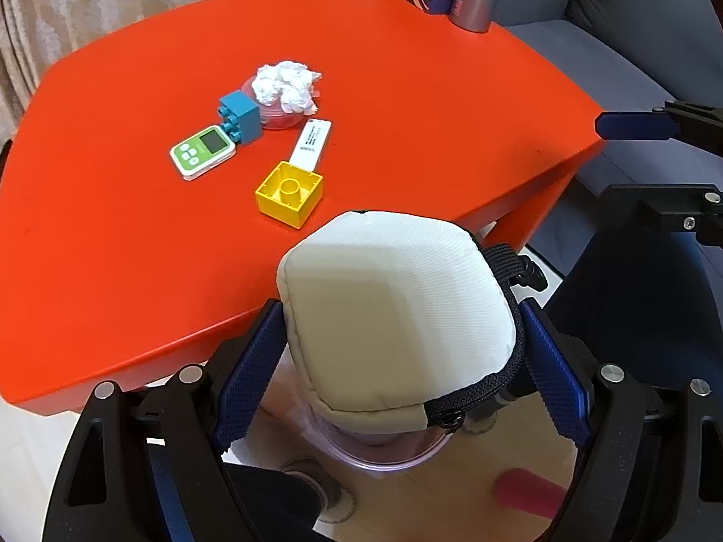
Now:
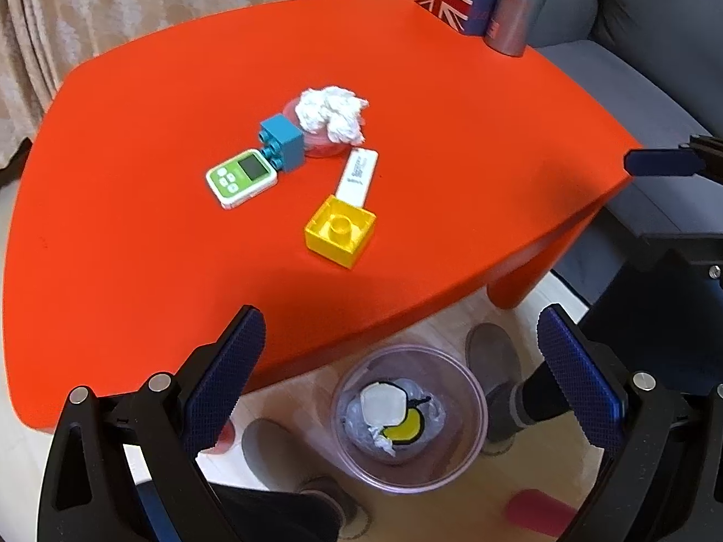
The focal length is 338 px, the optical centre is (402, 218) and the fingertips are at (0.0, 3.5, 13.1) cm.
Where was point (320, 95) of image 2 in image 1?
[274, 69]
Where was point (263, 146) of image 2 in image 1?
[223, 121]
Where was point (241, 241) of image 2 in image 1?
[200, 210]
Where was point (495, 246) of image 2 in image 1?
[453, 205]
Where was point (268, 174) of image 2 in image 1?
[227, 146]
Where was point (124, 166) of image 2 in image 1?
[98, 151]
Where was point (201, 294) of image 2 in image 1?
[163, 261]
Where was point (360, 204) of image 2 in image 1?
[311, 168]
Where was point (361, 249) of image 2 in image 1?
[310, 209]
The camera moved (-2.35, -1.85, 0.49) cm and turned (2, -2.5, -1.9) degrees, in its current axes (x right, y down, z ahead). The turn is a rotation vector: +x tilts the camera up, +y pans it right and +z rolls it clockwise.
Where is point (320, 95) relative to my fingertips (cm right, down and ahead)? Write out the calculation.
In image 1: (274, 69)
Lens distortion: too large to triangulate
Depth ≈ 23.1 cm
Right of the camera ≈ -6.0 cm
Down from the camera ≈ -9.0 cm
Offset = (right, down, depth) - fingertips = (-6.0, -9.0, 23.1) - (0.0, 3.5, 13.1) = (-6.0, -12.5, 10.0) cm
Would the fingertips close on that exact spot? no
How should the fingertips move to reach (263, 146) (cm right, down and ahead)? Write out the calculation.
In image 1: (223, 121)
Lens distortion: too large to triangulate
Depth ≈ 24.1 cm
Right of the camera ≈ -10.7 cm
Down from the camera ≈ -5.5 cm
Offset = (right, down, depth) - fingertips = (-10.7, -5.5, 24.1) - (0.0, 3.5, 13.1) = (-10.7, -9.0, 11.0) cm
Would the fingertips close on that exact spot? no
